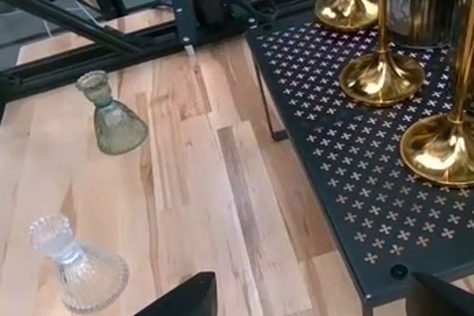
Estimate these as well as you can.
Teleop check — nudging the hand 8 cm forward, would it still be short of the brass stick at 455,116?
Yes
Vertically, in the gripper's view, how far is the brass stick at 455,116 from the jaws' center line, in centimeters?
Up by 1.6 cm
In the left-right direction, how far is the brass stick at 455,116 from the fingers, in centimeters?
Right by 10.1 cm
